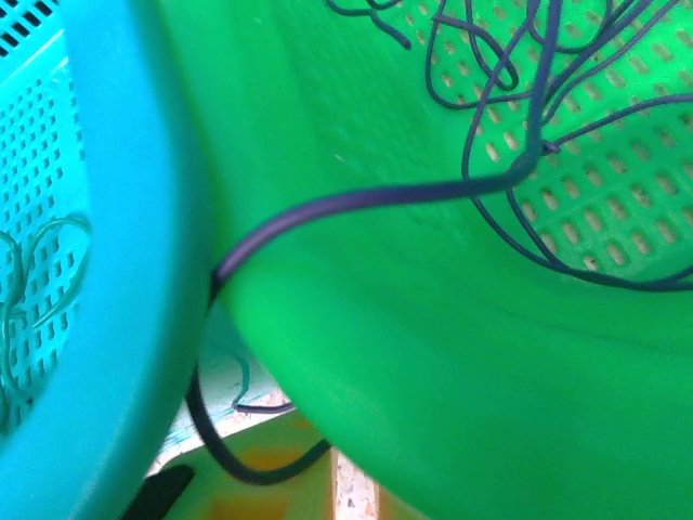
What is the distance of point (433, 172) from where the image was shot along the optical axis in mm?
134

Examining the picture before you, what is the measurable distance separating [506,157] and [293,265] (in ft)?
0.375

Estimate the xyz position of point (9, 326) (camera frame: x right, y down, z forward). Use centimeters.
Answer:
(-17.1, 3.1, 21.1)

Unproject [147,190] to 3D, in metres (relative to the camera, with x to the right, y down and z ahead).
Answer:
(-0.020, -0.008, 0.043)

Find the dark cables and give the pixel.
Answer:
(520, 107)

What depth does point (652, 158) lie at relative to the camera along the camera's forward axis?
118mm

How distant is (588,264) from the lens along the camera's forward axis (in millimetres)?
117

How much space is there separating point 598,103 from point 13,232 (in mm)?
289

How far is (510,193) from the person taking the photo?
0.126 m

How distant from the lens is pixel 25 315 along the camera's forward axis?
209mm

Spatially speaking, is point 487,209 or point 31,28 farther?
point 31,28

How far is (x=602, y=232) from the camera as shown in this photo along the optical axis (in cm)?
11.8

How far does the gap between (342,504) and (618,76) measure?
155 millimetres

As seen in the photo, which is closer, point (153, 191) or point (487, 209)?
point (153, 191)

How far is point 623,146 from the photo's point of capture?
0.122 m

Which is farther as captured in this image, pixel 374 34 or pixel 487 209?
pixel 374 34

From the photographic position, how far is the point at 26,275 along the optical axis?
0.718ft

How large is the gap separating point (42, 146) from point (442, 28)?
23.9 cm
